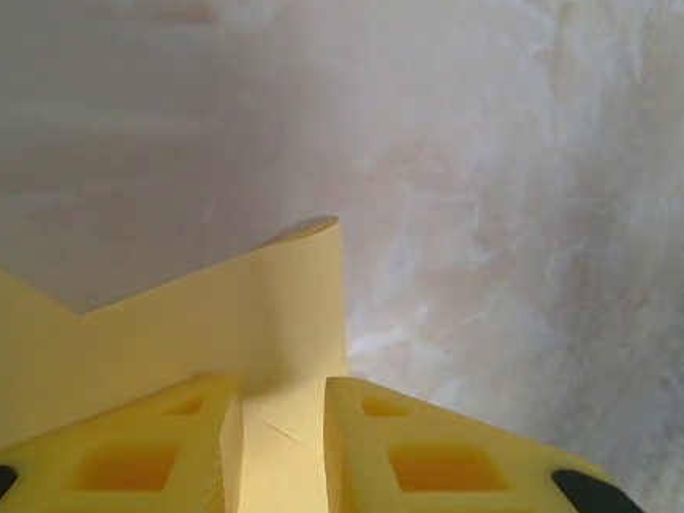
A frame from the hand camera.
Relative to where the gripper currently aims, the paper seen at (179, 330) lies 1.4cm left and 1.5cm up.
